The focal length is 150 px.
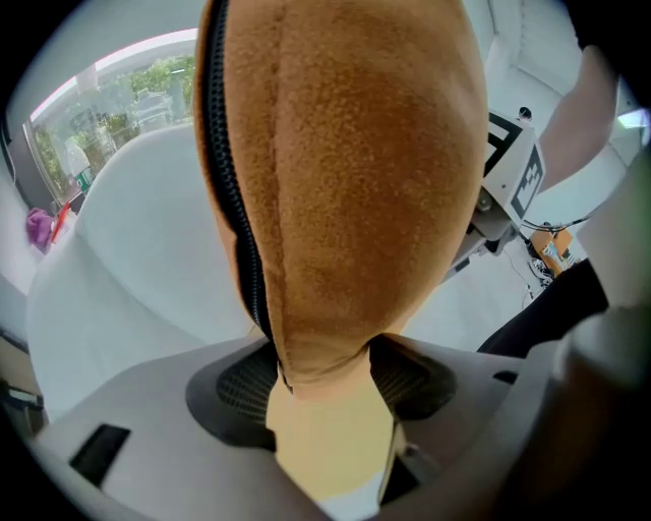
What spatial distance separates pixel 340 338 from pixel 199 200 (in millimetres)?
216

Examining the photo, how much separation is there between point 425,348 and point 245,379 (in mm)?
78

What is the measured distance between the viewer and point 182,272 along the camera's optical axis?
6.02 inches

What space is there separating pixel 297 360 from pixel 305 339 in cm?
1.8

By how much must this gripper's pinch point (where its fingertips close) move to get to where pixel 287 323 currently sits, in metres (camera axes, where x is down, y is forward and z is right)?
(-0.027, -0.051, -0.024)

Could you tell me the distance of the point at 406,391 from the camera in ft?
0.17

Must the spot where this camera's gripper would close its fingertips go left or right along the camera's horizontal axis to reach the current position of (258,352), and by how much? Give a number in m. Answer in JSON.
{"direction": "left", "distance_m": 0.038}

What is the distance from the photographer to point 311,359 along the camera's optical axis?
71 mm

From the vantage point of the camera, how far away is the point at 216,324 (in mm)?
199

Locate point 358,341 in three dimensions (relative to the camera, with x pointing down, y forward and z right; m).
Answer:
(0.041, 0.070, 0.016)

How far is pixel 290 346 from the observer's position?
6.5 cm

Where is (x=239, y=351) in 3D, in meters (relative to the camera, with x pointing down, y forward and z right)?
(0.038, 0.053, -0.035)

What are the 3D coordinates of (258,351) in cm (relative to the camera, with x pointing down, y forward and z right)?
(4.1, 5.9, -3.0)

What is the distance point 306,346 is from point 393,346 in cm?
4.1

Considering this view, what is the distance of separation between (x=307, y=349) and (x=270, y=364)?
0.98 inches

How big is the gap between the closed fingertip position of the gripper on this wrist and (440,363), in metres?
0.08

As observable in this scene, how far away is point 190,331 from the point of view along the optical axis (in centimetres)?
17.6

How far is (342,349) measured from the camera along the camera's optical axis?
0.07 metres

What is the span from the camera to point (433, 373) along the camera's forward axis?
0.131 feet

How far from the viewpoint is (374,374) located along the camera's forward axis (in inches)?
3.12

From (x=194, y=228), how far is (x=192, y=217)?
1.4cm
